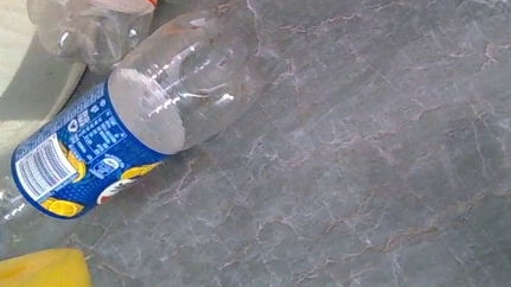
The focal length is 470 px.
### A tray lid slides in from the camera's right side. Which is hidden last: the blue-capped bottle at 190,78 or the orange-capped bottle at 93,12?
The orange-capped bottle.

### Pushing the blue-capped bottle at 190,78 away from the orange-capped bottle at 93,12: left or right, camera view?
Right.

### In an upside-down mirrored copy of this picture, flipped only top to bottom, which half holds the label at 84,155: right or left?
Left.

